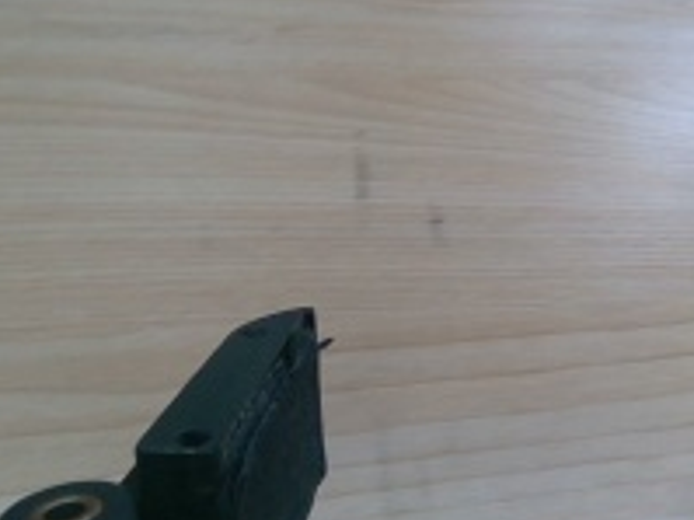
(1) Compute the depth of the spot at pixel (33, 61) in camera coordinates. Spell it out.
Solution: Twenty-six centimetres.
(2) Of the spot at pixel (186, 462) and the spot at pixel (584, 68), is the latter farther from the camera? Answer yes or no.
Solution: Yes.
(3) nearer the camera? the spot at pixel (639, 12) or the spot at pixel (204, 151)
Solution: The spot at pixel (204, 151).
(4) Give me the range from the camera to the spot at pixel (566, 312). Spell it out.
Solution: Twenty centimetres.
